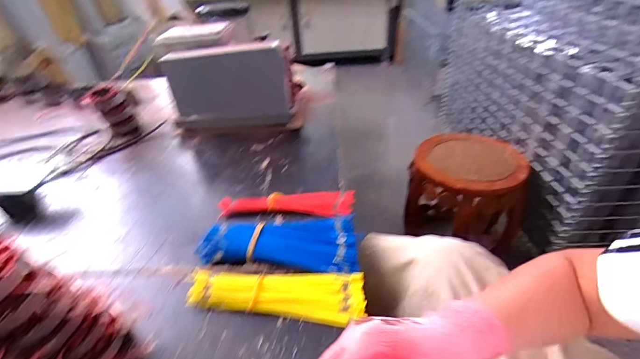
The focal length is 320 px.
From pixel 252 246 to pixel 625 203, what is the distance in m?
0.90

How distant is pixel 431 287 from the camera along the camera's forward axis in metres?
0.44

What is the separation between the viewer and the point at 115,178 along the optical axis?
0.75 metres

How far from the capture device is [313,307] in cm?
41.7

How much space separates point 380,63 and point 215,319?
2580mm

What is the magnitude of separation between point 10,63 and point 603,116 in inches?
77.69

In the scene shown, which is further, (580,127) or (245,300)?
(580,127)

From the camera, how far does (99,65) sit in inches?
73.70

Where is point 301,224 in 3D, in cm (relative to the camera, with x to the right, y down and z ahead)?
(-3.0, 7.2, 51.4)

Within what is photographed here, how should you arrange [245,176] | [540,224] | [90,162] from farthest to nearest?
[540,224], [90,162], [245,176]

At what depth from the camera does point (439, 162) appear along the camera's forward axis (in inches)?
37.25

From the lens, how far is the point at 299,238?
492 millimetres

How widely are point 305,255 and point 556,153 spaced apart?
758mm

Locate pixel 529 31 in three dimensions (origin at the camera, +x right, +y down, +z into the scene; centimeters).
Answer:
(68.0, -48.4, 103.9)

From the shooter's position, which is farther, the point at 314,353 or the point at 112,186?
the point at 112,186

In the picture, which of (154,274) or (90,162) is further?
(90,162)

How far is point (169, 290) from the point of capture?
1.502 ft

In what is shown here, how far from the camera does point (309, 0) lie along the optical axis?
2.48 metres

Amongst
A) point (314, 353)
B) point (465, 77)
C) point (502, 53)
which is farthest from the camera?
point (465, 77)

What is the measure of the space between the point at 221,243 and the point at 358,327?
0.31 meters

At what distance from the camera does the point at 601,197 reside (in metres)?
0.77

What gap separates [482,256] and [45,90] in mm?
1412

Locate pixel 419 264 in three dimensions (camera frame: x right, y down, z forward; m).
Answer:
(0.144, 0.124, 0.464)
